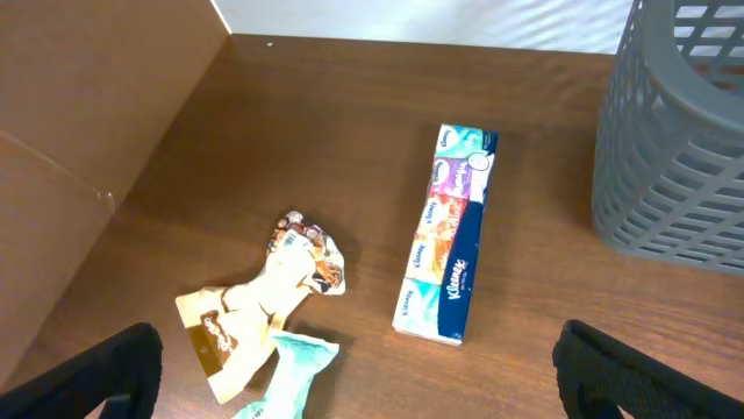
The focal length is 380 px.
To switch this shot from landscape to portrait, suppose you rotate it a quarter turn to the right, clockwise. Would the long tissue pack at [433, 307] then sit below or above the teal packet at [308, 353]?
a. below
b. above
a
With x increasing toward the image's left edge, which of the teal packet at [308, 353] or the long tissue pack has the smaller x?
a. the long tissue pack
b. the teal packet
a
